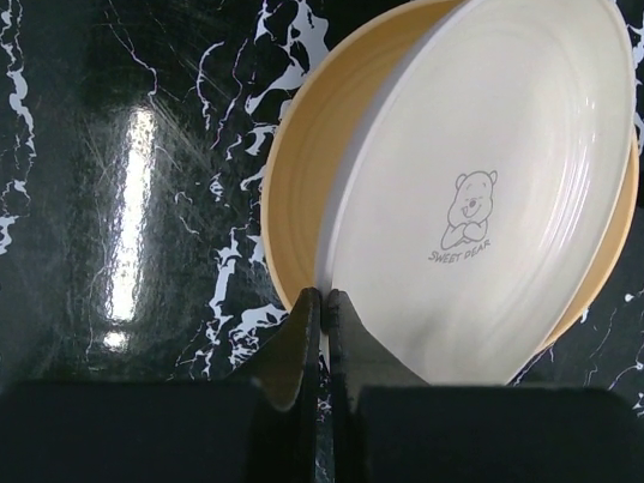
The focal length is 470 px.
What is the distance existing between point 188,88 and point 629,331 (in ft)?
1.026

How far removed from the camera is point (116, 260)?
235mm

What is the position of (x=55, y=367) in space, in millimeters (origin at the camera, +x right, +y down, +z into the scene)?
(-138, 66, 245)

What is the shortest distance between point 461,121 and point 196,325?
17.0 centimetres

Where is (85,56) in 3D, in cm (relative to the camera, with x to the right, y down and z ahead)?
(-10.4, -8.1, 20.7)

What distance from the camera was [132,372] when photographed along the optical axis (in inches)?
9.98

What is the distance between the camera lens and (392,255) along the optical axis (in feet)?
0.583

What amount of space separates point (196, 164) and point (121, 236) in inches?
2.02

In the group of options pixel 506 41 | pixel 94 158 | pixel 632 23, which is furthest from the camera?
pixel 632 23

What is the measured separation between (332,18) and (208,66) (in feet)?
0.206

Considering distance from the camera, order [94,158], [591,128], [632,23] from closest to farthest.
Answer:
[591,128] → [94,158] → [632,23]

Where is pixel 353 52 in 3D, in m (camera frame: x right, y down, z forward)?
(0.013, -0.080, 0.197)

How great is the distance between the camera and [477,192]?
189mm

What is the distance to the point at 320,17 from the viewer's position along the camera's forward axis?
0.716 ft

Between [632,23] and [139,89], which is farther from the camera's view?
[632,23]

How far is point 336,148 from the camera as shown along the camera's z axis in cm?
22.0

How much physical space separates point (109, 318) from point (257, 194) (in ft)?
0.326

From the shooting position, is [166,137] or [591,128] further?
[166,137]

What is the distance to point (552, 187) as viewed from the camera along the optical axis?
0.209 metres

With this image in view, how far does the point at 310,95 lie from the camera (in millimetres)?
199

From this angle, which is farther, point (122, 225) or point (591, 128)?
point (122, 225)

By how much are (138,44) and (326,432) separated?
0.632 feet

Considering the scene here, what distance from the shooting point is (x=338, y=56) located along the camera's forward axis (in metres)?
0.196
